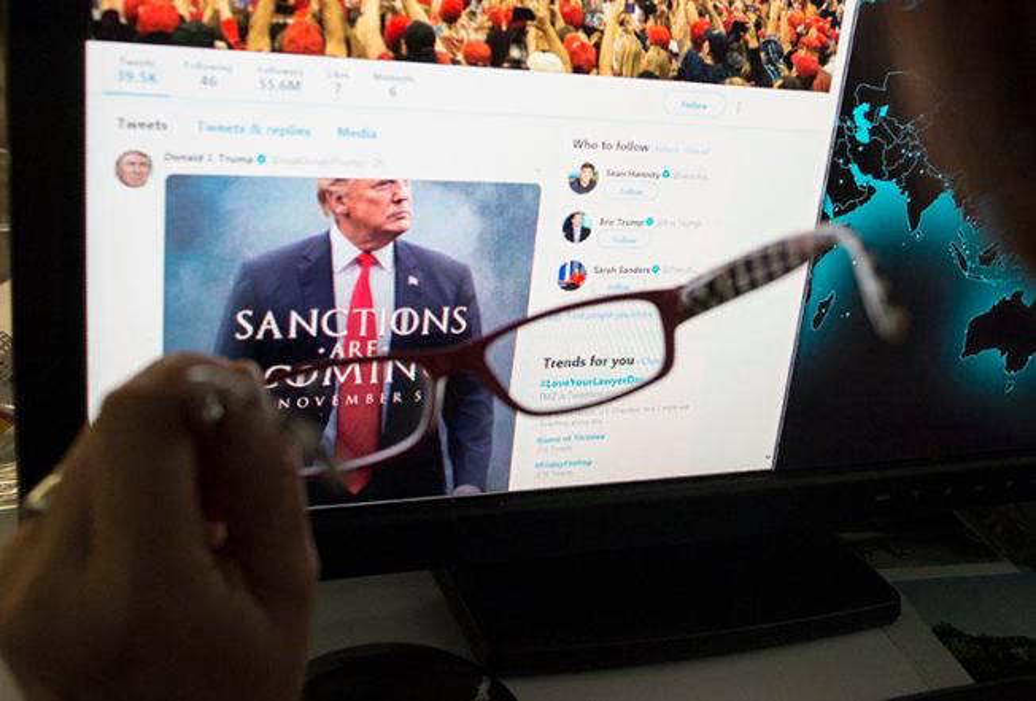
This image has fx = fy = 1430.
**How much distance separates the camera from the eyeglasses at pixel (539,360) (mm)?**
374 mm

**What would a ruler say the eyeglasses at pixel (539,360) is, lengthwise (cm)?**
15.5 cm

